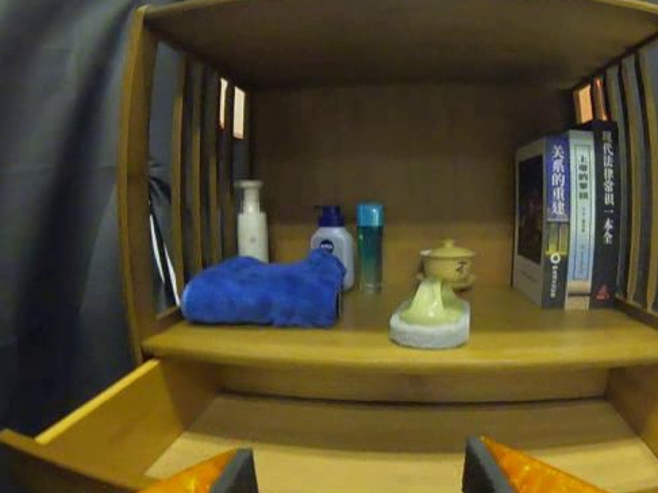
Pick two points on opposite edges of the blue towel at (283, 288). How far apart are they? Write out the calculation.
Physical size ≈ 17.4 cm
Edges: (185, 288), (341, 288)
Size in pixels = 341 − 185 = 156 px
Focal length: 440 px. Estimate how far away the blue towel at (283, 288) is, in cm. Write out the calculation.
Distance = focal length × physical size / size in pixels = 440 × 17.4 / 156 = 49.1 cm
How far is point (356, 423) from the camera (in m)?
0.475
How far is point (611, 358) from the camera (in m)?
0.340
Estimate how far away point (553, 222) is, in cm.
50.3
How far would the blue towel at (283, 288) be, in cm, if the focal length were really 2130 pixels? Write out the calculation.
Distance = focal length × physical size / size in pixels = 2130 × 17.4 / 156 = 237.6 cm
